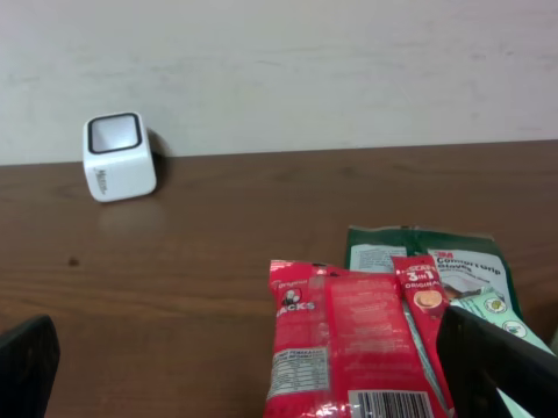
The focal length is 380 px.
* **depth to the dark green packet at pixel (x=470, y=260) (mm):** 332
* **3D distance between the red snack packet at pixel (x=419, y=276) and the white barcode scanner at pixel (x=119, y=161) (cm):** 36.9
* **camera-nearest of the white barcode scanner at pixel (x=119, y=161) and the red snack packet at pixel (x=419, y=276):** red snack packet
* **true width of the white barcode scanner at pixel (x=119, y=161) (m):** 0.085
